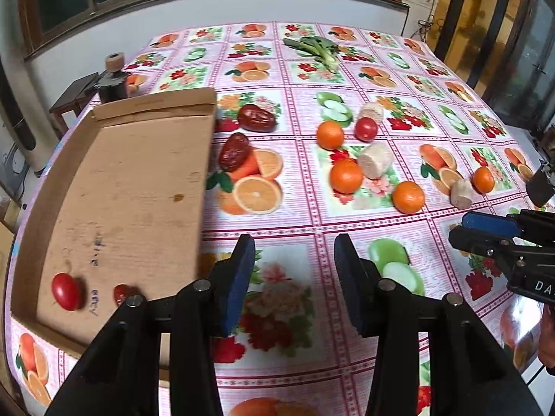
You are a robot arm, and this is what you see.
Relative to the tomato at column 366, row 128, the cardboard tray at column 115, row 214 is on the left in the image.
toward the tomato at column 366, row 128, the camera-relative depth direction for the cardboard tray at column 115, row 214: farther
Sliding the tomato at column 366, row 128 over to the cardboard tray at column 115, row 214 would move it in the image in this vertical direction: down.
